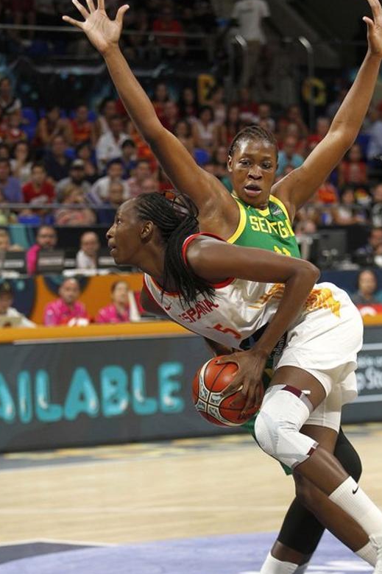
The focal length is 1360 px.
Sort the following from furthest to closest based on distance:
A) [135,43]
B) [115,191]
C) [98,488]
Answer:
[135,43], [115,191], [98,488]

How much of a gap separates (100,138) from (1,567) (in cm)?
1141

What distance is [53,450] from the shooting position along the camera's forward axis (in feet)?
39.6

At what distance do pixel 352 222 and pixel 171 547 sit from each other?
36.1 feet

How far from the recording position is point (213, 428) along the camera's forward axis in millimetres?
12920

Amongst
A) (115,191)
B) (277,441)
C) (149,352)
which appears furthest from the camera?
(115,191)

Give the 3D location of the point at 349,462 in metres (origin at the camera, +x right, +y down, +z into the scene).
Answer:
(0.62, 0.69, 5.36)

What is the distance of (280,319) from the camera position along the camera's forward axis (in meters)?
4.85

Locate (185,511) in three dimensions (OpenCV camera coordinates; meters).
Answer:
(-0.03, 1.42, 8.61)

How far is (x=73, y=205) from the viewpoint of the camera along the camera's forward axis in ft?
50.3

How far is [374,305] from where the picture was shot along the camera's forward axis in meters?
14.7

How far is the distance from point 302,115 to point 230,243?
1680 centimetres

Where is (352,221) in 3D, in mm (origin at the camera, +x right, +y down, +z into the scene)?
(2128, -860, 18031)

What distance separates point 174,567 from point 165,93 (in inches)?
499

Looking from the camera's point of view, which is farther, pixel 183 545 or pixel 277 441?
pixel 183 545

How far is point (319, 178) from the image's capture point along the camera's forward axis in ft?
18.4

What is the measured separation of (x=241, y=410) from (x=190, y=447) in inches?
292

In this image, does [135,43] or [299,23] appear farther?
[299,23]

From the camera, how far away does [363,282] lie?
1490 cm

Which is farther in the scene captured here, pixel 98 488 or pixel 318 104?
pixel 318 104

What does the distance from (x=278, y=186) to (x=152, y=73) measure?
14.0m

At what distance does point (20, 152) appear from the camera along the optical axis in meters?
16.3

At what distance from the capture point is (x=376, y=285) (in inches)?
606
